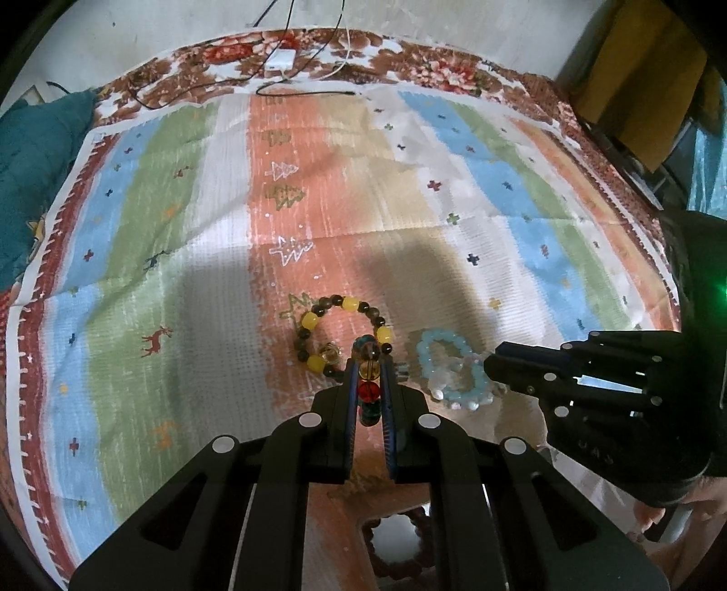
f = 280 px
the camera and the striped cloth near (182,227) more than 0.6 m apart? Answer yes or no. no
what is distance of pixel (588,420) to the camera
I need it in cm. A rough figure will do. 8 cm
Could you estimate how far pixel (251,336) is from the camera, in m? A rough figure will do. 0.22 m
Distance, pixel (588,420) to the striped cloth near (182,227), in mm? 355 mm
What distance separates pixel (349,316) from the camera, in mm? 241 mm
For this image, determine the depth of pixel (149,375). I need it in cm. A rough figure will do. 18 cm
